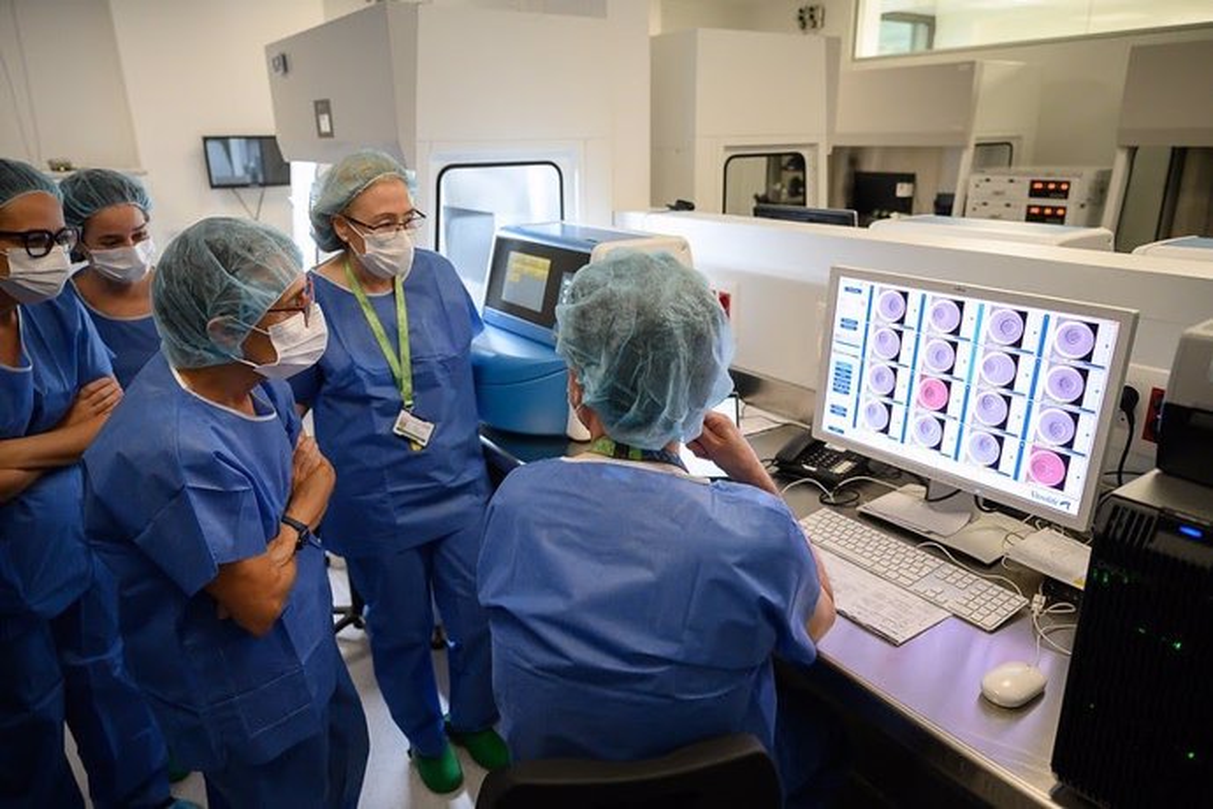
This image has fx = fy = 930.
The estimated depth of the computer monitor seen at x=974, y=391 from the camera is 5 feet.
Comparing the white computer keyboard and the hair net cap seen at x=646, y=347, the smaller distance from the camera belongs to the hair net cap.
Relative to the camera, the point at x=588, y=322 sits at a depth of 4 feet.
